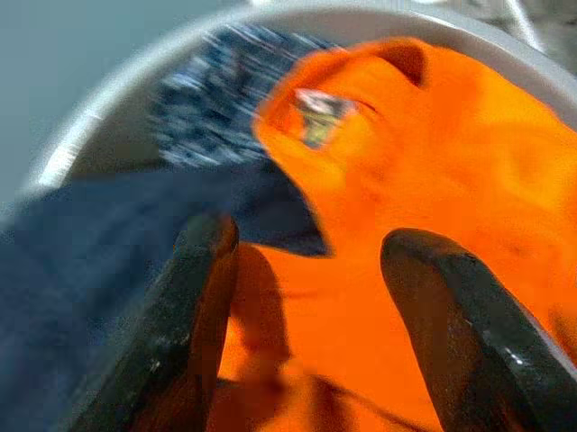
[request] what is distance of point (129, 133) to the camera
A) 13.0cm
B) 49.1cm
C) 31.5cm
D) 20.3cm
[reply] D)
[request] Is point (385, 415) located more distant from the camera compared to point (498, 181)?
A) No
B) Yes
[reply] A)
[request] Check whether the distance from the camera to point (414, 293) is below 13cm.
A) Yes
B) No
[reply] A)
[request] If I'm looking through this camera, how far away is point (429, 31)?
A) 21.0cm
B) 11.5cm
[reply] A)
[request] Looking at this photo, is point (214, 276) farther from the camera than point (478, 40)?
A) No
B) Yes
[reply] A)
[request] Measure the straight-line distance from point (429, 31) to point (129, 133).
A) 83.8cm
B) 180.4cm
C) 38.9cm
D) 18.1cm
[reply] D)
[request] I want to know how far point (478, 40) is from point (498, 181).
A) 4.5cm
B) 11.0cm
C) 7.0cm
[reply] B)
